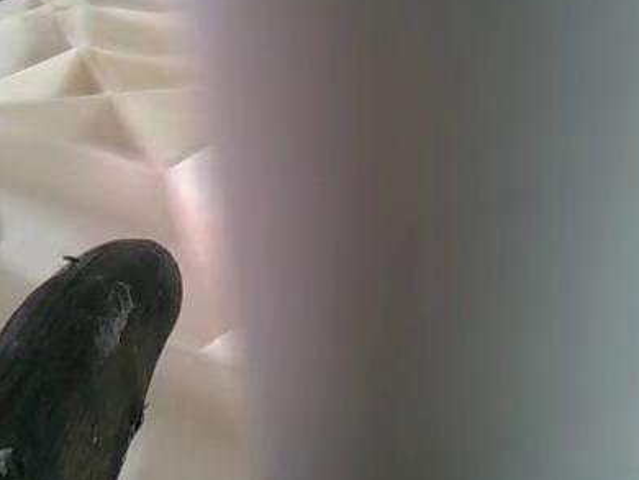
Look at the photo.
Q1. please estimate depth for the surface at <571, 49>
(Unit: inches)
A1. 2.7 in

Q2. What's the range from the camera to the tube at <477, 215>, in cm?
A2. 7.5 cm

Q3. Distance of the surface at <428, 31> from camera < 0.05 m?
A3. No

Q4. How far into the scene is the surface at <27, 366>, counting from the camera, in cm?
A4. 6.4 cm

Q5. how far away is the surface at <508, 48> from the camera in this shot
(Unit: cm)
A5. 6.8 cm

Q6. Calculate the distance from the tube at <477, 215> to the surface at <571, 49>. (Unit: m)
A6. 0.020 m

